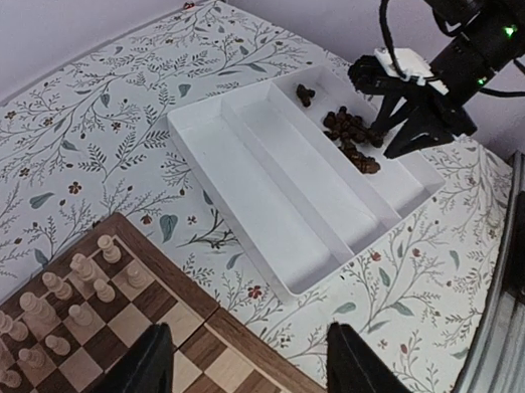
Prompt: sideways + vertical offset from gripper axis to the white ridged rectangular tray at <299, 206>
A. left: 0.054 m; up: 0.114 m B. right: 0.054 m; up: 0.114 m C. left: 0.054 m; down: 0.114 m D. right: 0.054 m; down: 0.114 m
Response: D

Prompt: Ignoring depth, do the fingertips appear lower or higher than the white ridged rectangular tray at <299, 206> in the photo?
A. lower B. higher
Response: A

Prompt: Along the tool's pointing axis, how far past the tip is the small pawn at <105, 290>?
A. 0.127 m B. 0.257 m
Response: A

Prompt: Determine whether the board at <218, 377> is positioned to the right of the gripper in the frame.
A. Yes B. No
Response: B

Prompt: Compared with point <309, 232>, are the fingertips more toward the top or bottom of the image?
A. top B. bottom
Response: B

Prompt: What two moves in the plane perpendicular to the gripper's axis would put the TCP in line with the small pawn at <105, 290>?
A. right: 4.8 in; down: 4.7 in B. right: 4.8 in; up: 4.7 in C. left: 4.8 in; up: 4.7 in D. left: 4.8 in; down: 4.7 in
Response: D

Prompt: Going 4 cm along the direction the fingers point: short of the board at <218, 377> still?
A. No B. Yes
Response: B

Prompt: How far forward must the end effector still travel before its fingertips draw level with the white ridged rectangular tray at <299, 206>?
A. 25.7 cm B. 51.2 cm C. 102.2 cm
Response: A

